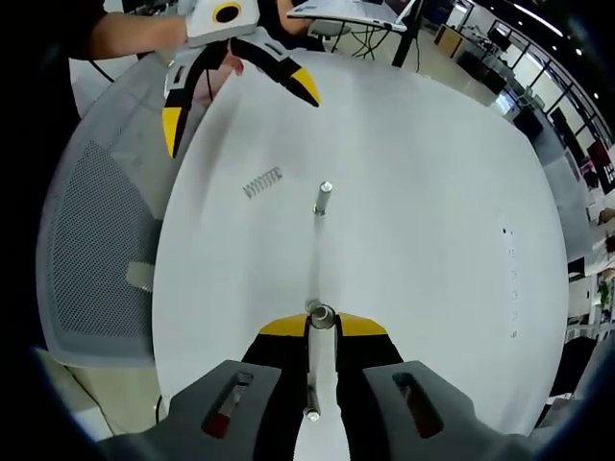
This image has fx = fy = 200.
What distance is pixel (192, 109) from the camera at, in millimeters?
272 mm.
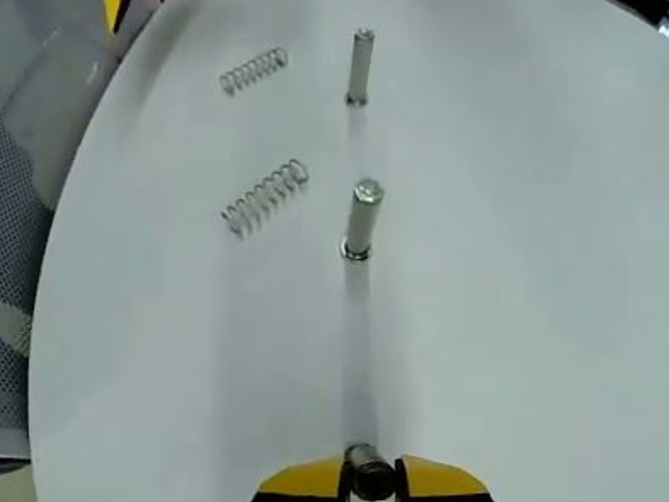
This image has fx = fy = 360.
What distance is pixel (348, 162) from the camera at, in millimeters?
213 mm.
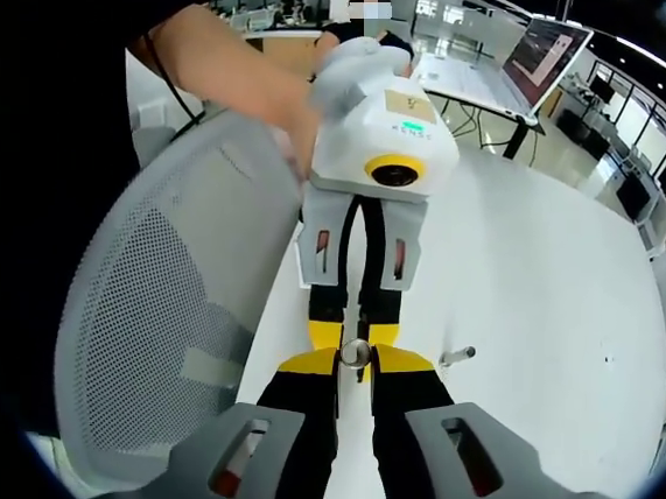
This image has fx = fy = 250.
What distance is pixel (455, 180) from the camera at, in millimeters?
407 mm.
